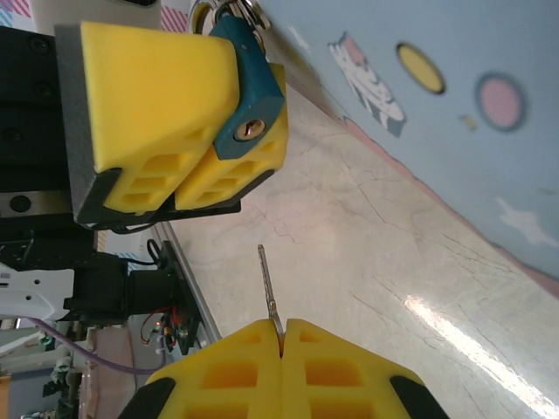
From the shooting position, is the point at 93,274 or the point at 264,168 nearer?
the point at 264,168

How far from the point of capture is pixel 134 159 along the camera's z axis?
0.259 ft

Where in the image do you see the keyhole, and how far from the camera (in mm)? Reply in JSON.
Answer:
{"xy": [252, 129], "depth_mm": 82}

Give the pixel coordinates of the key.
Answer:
(267, 284)

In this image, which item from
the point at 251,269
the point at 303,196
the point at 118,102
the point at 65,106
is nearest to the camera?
the point at 118,102

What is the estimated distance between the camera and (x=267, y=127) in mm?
83

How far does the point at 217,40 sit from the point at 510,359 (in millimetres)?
152

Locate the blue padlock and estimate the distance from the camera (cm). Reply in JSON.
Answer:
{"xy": [249, 96], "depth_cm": 7.4}

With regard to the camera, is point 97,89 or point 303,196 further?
point 303,196

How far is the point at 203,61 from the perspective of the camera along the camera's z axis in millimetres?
73

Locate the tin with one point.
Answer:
[437, 131]

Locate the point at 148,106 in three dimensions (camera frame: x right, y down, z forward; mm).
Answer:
(-28, -23, 75)

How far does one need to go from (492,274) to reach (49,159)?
175mm

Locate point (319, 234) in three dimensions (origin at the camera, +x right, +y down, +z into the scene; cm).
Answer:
(3.1, 1.6, 24.0)

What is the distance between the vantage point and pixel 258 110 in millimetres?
75

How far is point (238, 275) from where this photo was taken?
1.132 feet

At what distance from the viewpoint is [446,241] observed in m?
0.16

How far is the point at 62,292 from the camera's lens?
0.39m

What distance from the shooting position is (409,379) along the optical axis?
0.205ft

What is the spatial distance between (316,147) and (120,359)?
2.344ft

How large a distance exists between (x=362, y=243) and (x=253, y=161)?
0.392 ft
